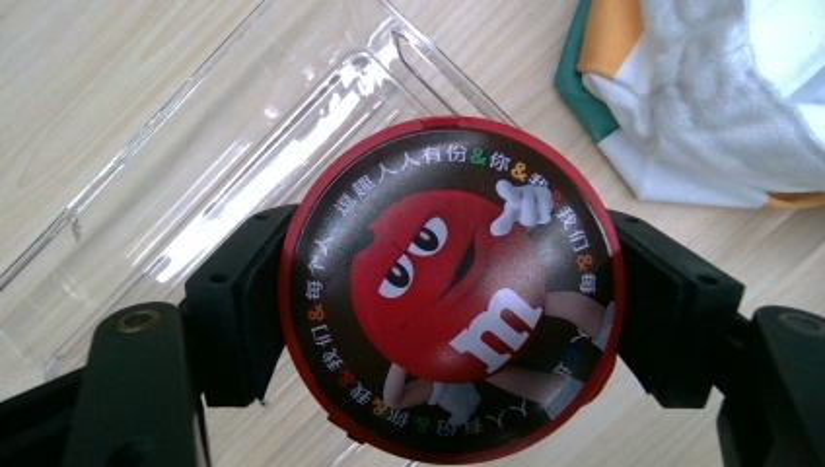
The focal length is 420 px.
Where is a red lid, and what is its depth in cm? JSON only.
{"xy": [450, 279], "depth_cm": 8.0}
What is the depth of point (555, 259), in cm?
7.9
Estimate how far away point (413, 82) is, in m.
0.22
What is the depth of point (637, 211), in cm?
21.7
